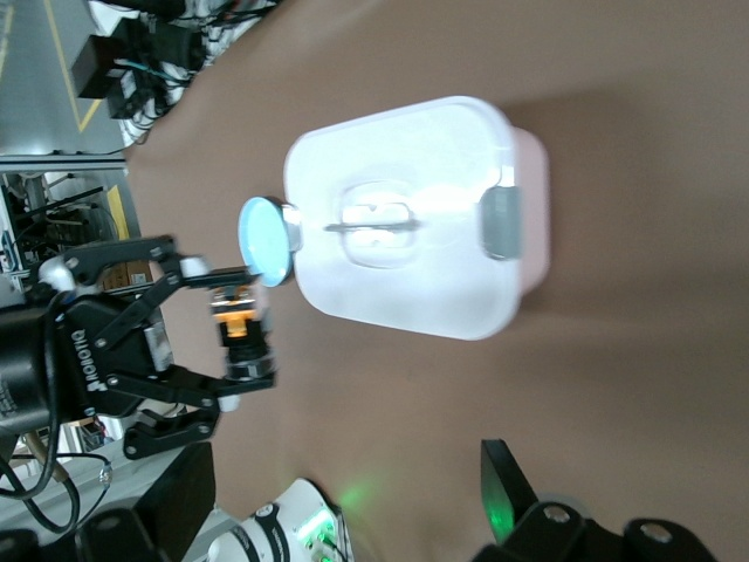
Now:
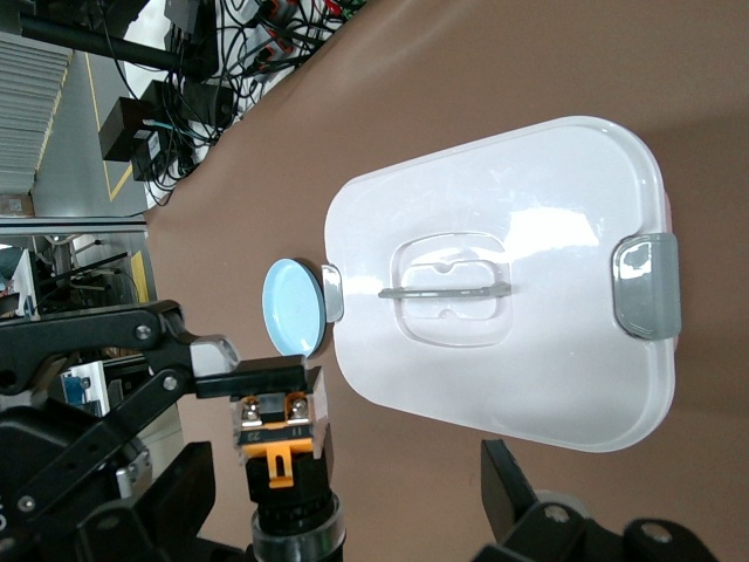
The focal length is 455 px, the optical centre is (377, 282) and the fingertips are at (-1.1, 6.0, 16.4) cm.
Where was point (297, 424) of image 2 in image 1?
[243, 303]
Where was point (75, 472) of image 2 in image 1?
[125, 327]
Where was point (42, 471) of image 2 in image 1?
[107, 326]
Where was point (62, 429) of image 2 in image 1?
[114, 305]
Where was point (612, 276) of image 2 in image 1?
[480, 217]
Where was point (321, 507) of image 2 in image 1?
[260, 348]
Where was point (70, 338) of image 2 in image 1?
[115, 256]
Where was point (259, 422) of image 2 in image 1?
[223, 301]
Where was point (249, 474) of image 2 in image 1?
[222, 330]
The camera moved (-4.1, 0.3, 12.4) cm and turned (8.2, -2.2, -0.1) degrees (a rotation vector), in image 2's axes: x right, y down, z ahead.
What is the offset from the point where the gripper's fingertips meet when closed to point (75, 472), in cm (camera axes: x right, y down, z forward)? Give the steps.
In image 1: (125, 327)
Lens distortion: small
Corrected for the turn = (125, 327) rotated by (-8.2, 2.2, 0.1) degrees = (141, 392)
Shift in y = 392 - 472 = -80 px
Pixels from centre = 392 - 282 = 110 px
Depth = (focal length · move down - pixels from centre · move ahead) / shift = (455 · 0.3 - 110 · 12.4) / (-80) = (136.5 - 1364) / (-80) = -1227.5 / (-80) = 15.3 cm
Right of the camera = (x - centre x) · depth / focal length = (75 - 377) · 15.3 / 455 = -10.2 cm
Down from the camera = (y - centre y) · depth / focal length = (472 - 282) · 15.3 / 455 = 6.4 cm
From the fingertips = (right, down, depth) - fingertips = (-10.2, 6.4, 15.3) - (-1.1, 6.0, 16.4) = (-9.1, 0.4, -1.1) cm
Is that point where the fingertips would close? no
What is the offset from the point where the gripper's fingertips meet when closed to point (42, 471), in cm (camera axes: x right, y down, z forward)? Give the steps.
In image 1: (107, 326)
Lens distortion: small
Corrected for the turn = (107, 326) rotated by (-8.2, 2.2, 0.1) degrees = (124, 391)
Shift in x = 124 - 42 = 82 px
Pixels from centre = 124 - 377 = -253 px
Depth = (focal length · move right - pixels from centre · move ahead) / shift = (455 · (-4.1) - (-253) · 12.4) / 82 = (-1865.5 - (-3137.2)) / 82 = 1271.7 / 82 = 15.5 cm
Right of the camera ≈ -11.6 cm
Down from the camera ≈ 6.5 cm
From the fingertips = (right, down, depth) - fingertips = (-11.6, 6.5, 15.5) - (-1.1, 6.0, 16.4) = (-10.5, 0.5, -0.9) cm
Is that point where the fingertips would close? no
